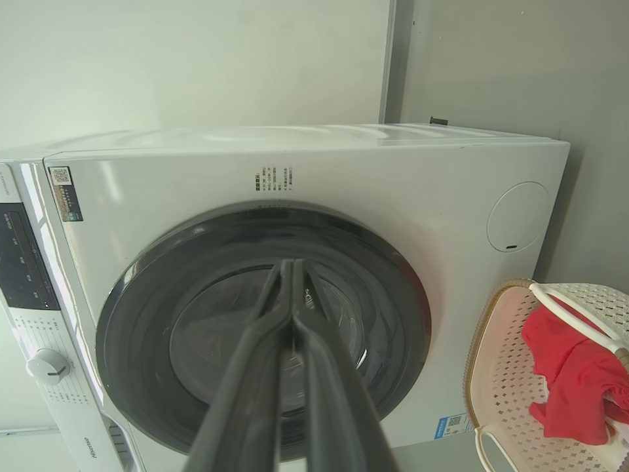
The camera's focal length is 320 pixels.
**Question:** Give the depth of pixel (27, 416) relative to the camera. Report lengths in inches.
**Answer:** About 60in.

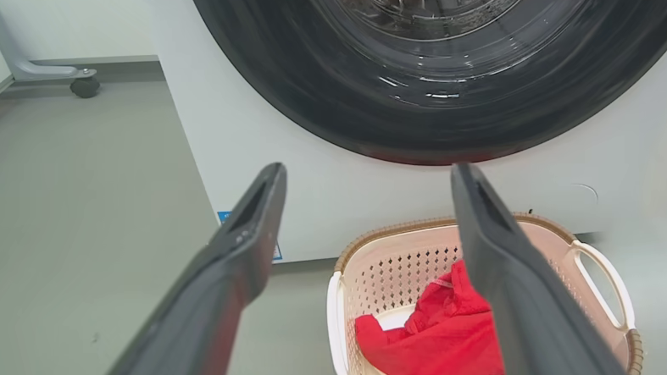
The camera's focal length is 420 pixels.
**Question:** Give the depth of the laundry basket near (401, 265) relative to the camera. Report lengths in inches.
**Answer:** About 22in.

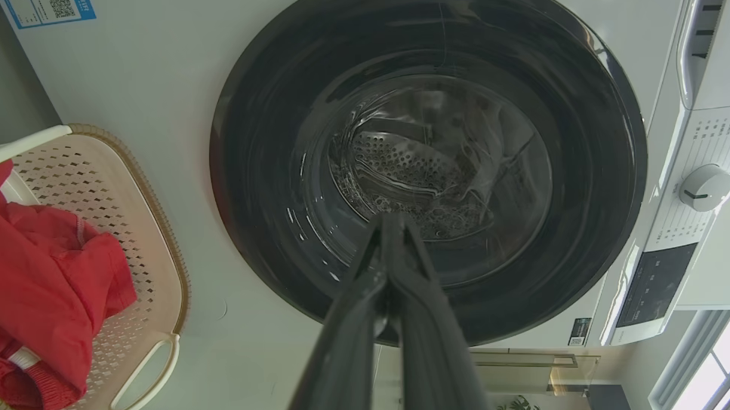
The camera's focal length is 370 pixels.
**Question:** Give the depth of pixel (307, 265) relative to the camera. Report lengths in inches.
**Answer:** About 20in.

